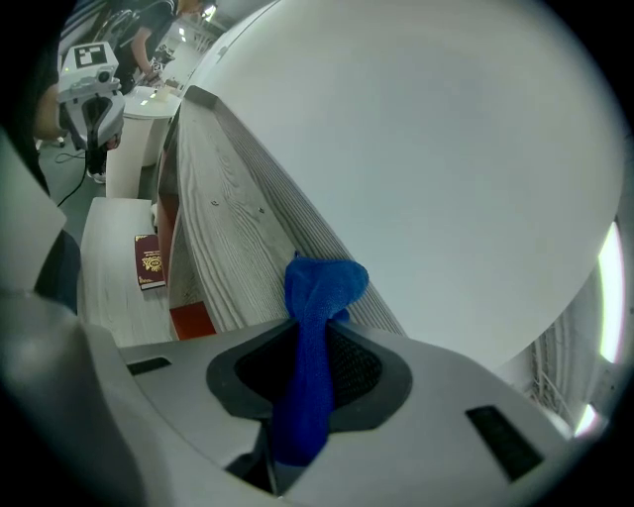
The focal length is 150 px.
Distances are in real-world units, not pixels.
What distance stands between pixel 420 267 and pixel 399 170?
0.103 metres

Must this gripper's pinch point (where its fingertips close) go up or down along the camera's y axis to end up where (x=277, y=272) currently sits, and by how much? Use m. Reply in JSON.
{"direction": "up", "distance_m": 0.029}

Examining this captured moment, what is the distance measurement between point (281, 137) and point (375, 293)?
0.895ft

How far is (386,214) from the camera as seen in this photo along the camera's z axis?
0.146 meters

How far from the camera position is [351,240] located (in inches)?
6.65

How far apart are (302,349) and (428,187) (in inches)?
7.16

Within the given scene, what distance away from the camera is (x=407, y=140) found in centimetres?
12.6

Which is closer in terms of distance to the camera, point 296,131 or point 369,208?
point 369,208

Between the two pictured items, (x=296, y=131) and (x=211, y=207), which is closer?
(x=211, y=207)

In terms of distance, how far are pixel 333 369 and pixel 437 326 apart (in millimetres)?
124

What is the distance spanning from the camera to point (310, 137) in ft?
0.611

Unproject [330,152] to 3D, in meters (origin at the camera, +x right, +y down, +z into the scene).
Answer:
(0.020, -0.124, 0.173)

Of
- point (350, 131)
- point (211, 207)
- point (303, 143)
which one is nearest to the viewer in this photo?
point (211, 207)

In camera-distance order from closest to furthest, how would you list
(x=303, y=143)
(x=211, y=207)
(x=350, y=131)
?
(x=211, y=207) < (x=350, y=131) < (x=303, y=143)

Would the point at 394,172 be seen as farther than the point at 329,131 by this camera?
No

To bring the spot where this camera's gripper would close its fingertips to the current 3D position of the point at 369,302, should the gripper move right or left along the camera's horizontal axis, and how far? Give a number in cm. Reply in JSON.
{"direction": "right", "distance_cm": 6.7}

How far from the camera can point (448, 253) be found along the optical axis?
0.384ft

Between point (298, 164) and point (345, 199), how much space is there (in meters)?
0.092

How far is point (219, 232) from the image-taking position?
0.124 metres

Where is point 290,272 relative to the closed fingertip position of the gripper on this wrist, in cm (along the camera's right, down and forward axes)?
(-1.5, -3.1, 2.7)

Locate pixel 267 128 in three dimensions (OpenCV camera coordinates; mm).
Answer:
(-88, -227, 229)

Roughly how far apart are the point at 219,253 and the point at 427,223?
194 mm

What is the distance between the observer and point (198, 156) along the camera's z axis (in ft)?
0.532

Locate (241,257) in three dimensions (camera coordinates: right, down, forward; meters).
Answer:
(-0.066, 0.008, 0.126)

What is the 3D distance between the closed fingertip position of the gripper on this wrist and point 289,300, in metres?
0.023

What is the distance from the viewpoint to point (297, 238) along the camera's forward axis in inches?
7.51

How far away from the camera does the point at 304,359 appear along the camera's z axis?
0.089 m
